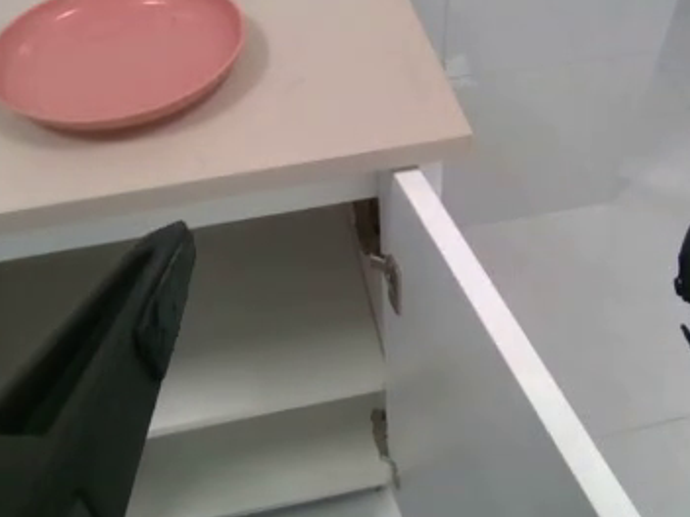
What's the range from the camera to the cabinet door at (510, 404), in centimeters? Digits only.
31.7

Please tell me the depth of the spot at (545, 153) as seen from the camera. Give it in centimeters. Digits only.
128.5

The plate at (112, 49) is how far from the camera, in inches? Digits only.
18.0

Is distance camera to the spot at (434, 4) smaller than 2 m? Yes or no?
yes

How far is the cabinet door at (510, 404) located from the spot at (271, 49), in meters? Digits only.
0.286

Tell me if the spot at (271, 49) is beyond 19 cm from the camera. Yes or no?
yes

